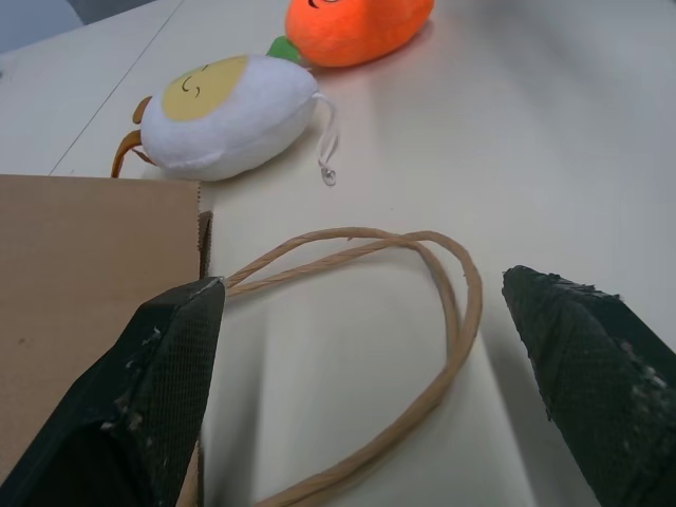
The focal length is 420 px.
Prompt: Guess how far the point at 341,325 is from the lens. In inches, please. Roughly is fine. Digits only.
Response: 6

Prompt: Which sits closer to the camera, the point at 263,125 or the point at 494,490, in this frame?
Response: point at 494,490

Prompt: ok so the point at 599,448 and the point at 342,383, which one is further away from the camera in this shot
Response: point at 342,383

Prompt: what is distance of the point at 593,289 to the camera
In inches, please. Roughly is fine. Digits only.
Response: 3

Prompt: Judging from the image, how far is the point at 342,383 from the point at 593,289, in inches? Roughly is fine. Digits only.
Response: 3

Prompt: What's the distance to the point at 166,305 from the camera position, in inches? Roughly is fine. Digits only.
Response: 3

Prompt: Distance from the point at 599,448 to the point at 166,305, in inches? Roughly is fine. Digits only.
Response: 3

